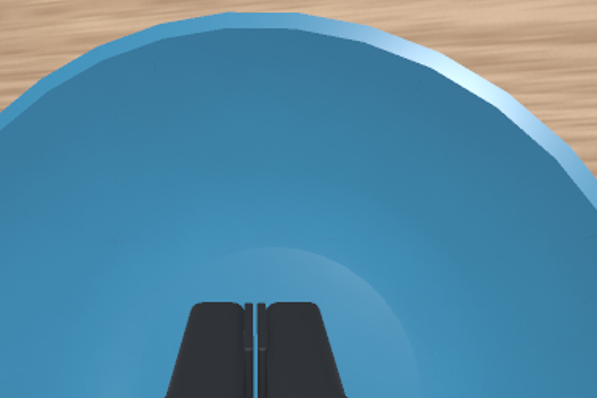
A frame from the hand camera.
<question>What's the left-right and up-down distance between where the gripper is pointing and the bowl seen at x=266, y=203?</question>
<answer>Adjust 3 millimeters right and 13 millimeters up.</answer>
<question>Please estimate how far the bowl seen at x=266, y=203 lies ahead of the gripper tips along its pointing axis.</question>
<answer>About 40 millimeters, forward only.</answer>
